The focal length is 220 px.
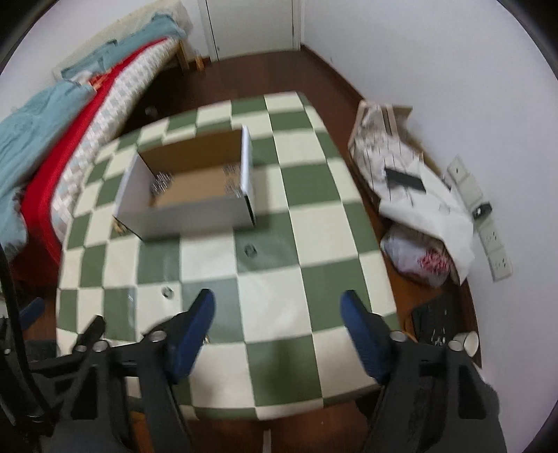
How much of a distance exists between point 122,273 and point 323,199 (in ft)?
1.04

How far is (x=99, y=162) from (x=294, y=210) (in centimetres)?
49.7

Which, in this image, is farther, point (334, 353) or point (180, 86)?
point (180, 86)

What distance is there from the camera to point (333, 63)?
1200 millimetres

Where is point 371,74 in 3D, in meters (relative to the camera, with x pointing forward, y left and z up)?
(0.850, -0.510, 0.891)

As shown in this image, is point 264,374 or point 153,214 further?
point 153,214

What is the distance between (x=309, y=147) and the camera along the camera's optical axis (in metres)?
0.34

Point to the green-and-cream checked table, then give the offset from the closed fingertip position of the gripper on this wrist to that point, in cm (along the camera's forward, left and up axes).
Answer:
[314,223], offset (15.0, -4.6, 5.4)

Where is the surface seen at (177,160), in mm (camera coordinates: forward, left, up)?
(300, 160, 121)

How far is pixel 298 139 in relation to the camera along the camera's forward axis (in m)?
0.35

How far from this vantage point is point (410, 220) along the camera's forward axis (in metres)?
0.52

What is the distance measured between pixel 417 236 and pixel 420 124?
1.666 feet

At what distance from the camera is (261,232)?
0.907 feet

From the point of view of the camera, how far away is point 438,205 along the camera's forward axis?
53.0 cm

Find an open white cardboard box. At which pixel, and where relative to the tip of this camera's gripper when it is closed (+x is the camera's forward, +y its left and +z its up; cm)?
(188, 213), offset (10.6, 10.6, 6.4)

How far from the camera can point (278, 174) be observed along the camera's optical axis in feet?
1.03

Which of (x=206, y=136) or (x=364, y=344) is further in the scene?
(x=206, y=136)

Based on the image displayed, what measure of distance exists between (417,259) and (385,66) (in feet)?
3.02

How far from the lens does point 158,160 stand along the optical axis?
0.955 ft

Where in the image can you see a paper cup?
(469, 343)
